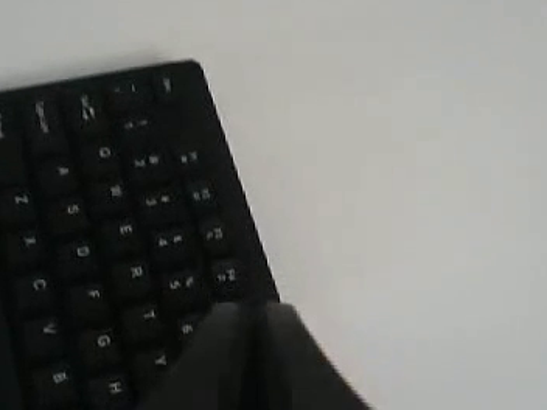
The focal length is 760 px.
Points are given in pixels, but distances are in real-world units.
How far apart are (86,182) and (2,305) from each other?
0.061 meters

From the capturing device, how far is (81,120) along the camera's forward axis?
0.329m

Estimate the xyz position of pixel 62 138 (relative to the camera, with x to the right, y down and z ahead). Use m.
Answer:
(-0.090, -0.028, 0.323)

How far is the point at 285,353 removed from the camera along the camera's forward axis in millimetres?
98

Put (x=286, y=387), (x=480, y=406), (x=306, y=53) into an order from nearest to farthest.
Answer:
1. (x=286, y=387)
2. (x=480, y=406)
3. (x=306, y=53)

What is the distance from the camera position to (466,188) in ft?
1.245

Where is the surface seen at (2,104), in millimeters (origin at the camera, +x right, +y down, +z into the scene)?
(-117, -43, 325)

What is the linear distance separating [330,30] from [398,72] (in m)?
0.042

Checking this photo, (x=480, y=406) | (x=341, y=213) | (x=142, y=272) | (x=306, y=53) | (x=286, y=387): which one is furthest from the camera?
(x=306, y=53)

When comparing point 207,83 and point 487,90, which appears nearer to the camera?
point 207,83

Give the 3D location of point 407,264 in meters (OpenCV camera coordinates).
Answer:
(0.062, 0.027, 0.356)

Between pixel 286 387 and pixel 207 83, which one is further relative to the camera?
pixel 207 83

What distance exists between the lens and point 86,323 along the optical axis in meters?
0.295

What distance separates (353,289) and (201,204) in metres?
0.080

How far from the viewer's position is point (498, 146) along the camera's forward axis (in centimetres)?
39.4

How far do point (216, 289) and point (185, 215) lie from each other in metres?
0.035

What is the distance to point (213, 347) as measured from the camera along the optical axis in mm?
99

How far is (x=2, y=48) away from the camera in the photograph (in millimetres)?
354

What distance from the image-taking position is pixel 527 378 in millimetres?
343

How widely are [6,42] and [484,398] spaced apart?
0.880ft

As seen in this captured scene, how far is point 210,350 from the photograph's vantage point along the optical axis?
0.098m

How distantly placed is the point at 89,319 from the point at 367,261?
0.129 meters

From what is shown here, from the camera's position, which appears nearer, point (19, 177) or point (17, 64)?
point (19, 177)
